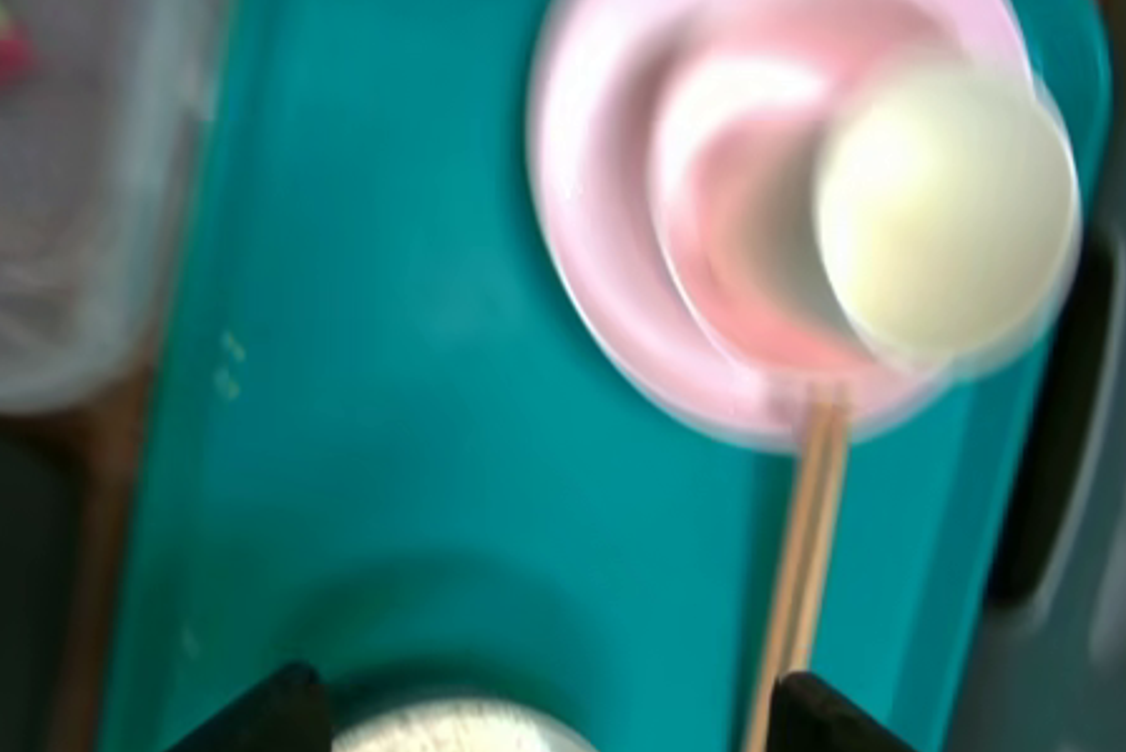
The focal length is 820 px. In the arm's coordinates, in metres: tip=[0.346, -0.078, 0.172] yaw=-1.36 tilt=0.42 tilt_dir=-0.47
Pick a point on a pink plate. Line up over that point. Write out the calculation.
Pink plate: pixel (627, 8)
Where the gripper would land: (405, 446)
Error right in the picture ~ 0.068 m
Error up in the picture ~ 0.138 m
Picture right, in the arm's axes = (cos(yaw), sin(yaw)) = (cos(-1.36), sin(-1.36)) = (0.209, -0.978)
Picture up, in the arm's axes = (-sin(yaw), cos(yaw)) = (0.978, 0.209)
Move = error right * picture right + error up * picture up = 0.068 * (0.209, -0.978) + 0.138 * (0.978, 0.209) = (0.149, -0.038) m
Goal = tip + move = (0.346, -0.078) + (0.149, -0.038) = (0.495, -0.116) m
Length of the move = sqrt(0.149**2 + (-0.038)**2) = 0.154 m
Lined up already (within 0.02 m)? 0.154 >= 0.02, so no
